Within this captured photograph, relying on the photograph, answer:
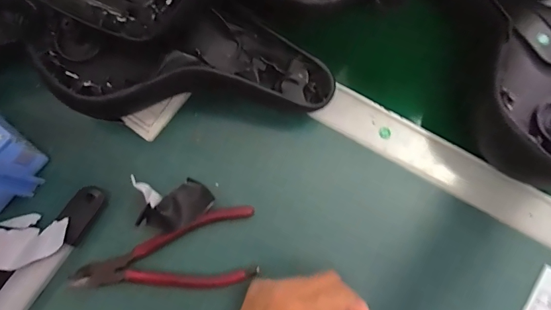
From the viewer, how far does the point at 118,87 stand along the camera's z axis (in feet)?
0.951

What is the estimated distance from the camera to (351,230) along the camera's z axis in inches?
14.69

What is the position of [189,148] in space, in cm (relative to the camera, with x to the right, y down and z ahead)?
(-7.8, -0.6, 34.7)

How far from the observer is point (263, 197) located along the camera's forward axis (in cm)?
37.1

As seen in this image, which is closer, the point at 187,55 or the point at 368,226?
the point at 187,55

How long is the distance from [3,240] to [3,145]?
9.0cm

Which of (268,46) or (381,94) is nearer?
(268,46)

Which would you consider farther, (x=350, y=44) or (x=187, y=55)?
(x=350, y=44)

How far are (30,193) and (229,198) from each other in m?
0.173

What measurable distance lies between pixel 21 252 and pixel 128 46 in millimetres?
191

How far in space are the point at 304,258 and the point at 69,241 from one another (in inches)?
8.26

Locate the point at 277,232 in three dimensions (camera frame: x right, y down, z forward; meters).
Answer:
(0.002, 0.076, 0.372)

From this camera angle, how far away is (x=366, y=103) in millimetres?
359

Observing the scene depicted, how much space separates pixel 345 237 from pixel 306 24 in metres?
0.200

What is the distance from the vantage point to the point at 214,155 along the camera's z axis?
1.158 ft

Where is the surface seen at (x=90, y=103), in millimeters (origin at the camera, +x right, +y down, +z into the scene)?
(-141, -39, 287)

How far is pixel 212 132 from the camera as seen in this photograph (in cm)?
35.2

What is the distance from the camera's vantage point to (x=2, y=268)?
30.1 centimetres

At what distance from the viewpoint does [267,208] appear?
1.219 ft

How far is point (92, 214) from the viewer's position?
1.052 ft

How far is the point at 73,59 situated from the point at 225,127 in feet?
0.450
